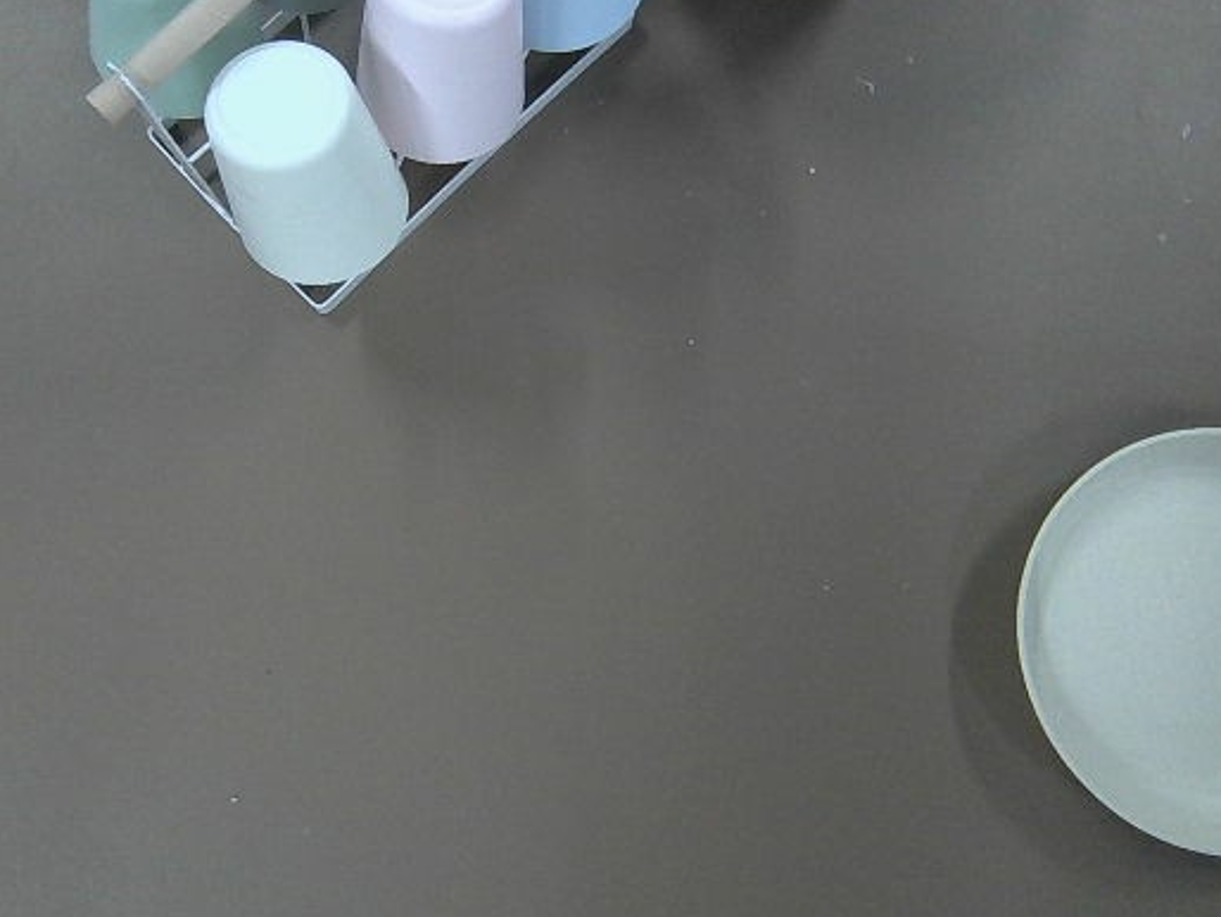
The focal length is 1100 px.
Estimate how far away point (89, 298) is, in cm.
56.6
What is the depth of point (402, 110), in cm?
46.4
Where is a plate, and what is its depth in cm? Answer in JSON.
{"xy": [1139, 568], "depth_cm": 54.6}
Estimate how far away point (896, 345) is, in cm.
56.1
